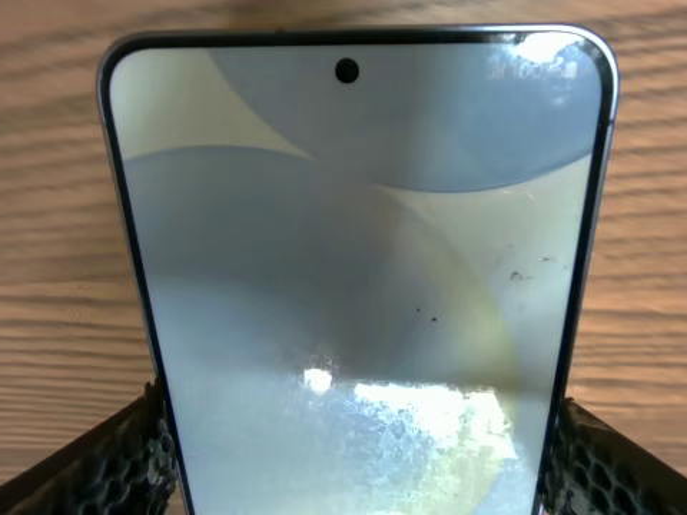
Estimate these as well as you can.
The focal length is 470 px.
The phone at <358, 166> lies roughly 0.05 m from the fingertips.
